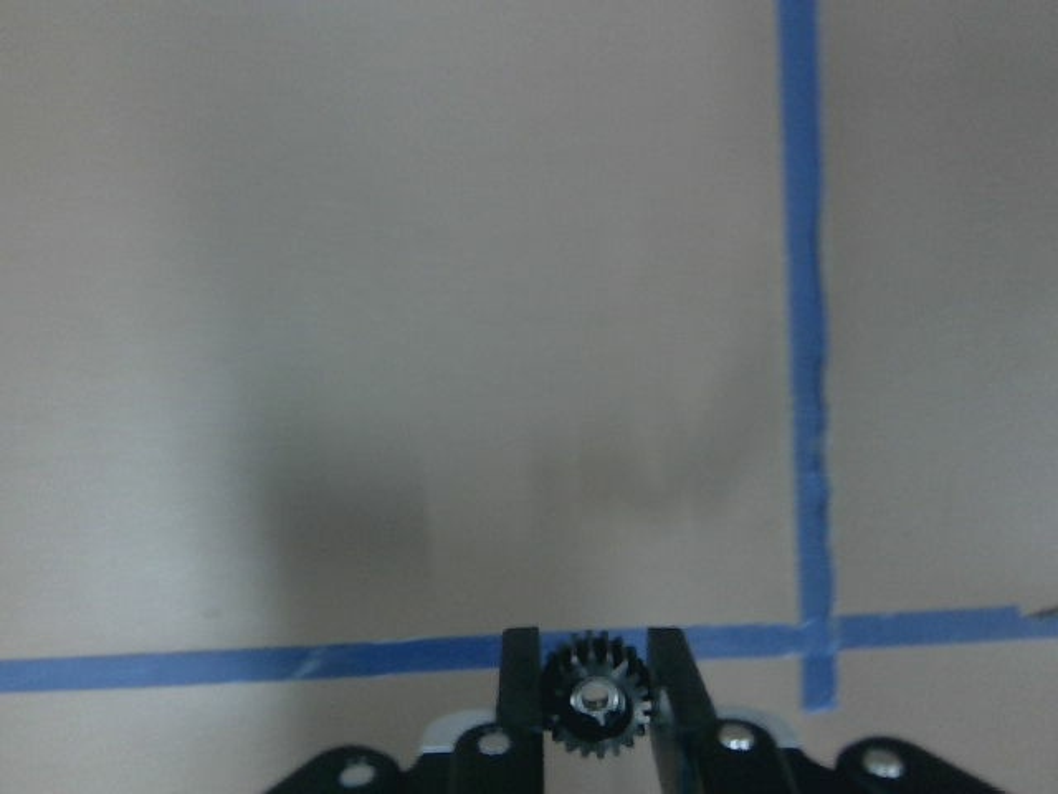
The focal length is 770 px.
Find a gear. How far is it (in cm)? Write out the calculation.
Position in the image: (597, 679)
Edge pixels: (543, 694), (648, 694)
Size in pixels = 648 - 543 = 105 px
Real size ≈ 1.9 cm
Distance from the camera = focal length × real size / size in pixels = 770 × 1.9 / 105 = 13.9 cm
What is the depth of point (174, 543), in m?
0.225
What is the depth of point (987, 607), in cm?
22.4
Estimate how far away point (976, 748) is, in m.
0.231
